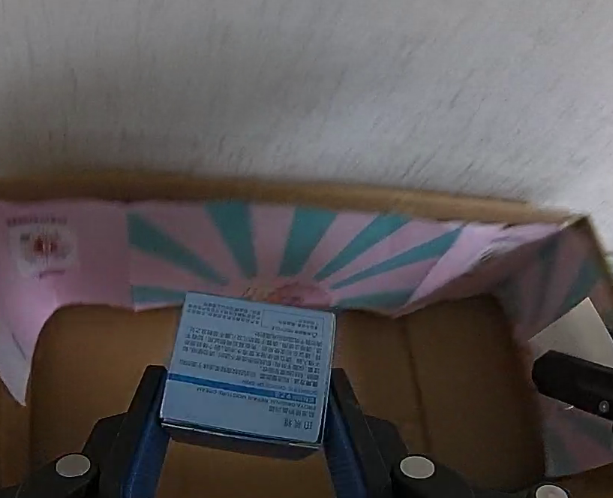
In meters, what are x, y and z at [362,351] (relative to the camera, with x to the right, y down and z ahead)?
(0.032, 0.056, 0.255)

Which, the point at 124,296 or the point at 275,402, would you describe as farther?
the point at 124,296

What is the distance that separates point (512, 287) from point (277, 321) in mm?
243

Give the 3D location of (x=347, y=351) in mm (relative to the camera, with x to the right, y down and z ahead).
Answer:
(23, 56, 252)

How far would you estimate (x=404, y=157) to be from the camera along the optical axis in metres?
0.211

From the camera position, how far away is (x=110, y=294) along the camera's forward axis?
0.211 metres

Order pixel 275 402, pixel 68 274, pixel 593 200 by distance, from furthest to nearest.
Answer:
pixel 593 200 → pixel 68 274 → pixel 275 402

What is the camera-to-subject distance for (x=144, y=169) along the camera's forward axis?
181 mm

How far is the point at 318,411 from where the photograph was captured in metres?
0.101

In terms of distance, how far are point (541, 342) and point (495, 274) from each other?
2.14 inches

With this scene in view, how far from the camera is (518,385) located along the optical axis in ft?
0.912

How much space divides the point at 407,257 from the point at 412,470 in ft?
0.564

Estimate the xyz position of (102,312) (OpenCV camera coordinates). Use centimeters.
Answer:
(-10.4, 3.2, 21.9)

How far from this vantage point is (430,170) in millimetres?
220

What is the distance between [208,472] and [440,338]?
161 millimetres

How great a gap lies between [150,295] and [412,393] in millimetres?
153

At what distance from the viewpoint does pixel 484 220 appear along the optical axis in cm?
24.0

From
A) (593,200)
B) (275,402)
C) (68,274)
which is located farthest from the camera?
(593,200)

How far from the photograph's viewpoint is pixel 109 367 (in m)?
0.205

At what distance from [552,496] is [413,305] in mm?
211

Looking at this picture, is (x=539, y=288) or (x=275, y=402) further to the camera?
(x=539, y=288)

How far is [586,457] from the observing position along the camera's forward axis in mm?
225

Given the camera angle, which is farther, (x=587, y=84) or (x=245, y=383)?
(x=587, y=84)
